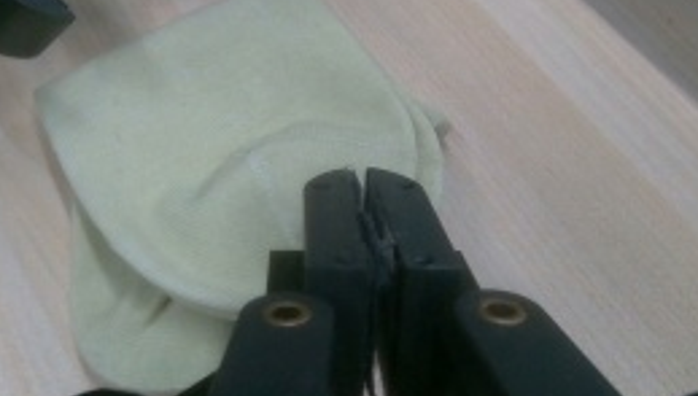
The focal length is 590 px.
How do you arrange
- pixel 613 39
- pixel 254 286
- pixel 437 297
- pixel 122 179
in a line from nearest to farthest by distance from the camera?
pixel 437 297
pixel 254 286
pixel 122 179
pixel 613 39

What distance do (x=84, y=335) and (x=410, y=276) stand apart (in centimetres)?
8.4

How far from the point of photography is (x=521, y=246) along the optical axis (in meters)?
0.15

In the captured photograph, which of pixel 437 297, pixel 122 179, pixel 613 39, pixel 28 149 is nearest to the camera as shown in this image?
pixel 437 297

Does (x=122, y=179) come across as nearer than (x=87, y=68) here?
Yes

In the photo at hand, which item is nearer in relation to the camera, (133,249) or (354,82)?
(133,249)

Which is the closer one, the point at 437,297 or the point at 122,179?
the point at 437,297

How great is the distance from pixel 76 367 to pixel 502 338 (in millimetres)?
100

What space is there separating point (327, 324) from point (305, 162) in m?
0.05

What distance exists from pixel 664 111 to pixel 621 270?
51 mm

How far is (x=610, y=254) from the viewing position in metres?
0.15

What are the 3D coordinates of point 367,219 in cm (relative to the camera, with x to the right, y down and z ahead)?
(0.3, 0.3, 8.5)

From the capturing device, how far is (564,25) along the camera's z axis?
0.590 feet

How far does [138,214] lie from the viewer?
0.396ft

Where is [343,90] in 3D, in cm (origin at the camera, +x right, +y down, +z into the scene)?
(-0.1, -2.5, 13.7)

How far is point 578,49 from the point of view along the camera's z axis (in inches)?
6.93

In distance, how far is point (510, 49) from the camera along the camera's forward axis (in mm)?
175

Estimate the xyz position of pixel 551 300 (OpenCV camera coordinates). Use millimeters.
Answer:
(47, 24, 142)

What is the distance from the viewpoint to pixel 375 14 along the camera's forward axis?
17.9 cm

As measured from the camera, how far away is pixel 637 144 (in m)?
0.16

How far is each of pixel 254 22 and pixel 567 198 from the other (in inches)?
3.71

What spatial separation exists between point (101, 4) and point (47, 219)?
0.07 meters

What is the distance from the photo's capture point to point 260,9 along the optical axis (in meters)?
0.16
